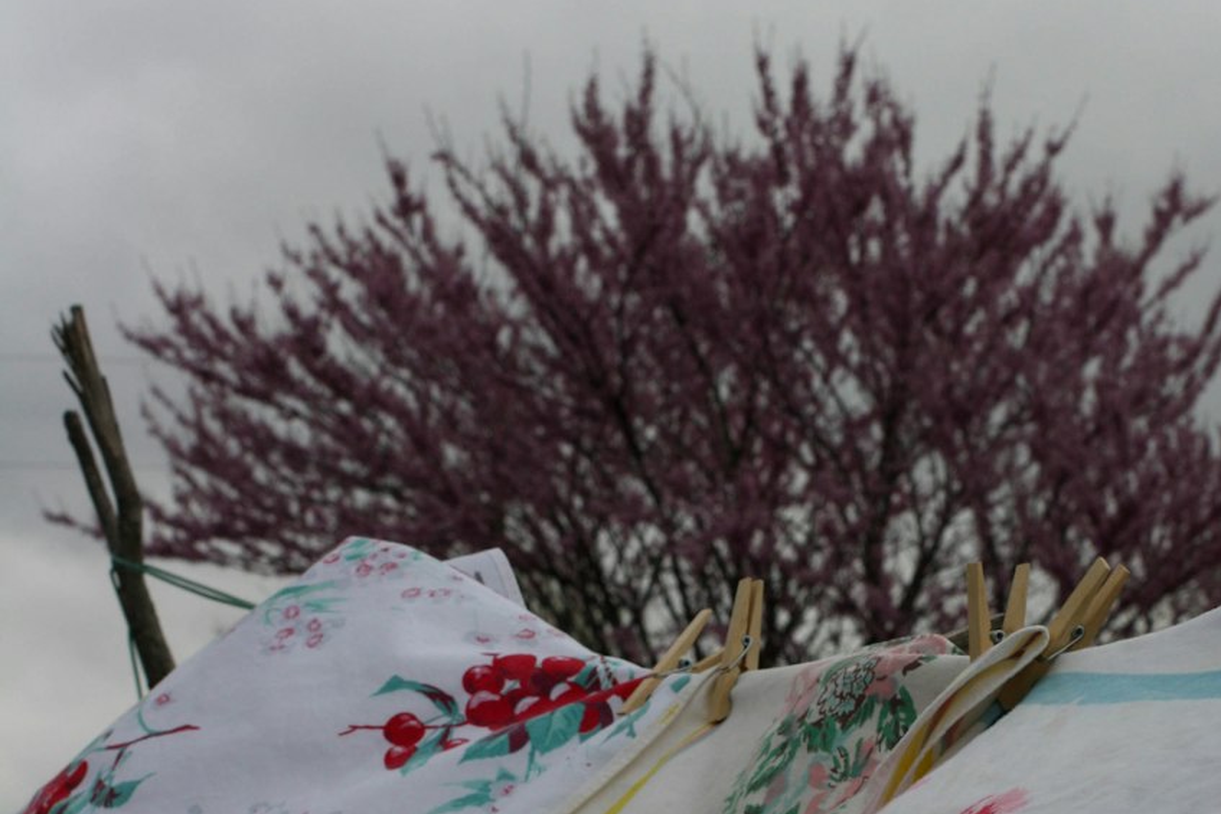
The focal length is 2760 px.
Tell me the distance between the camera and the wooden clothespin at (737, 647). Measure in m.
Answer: Approximately 1.41 metres.
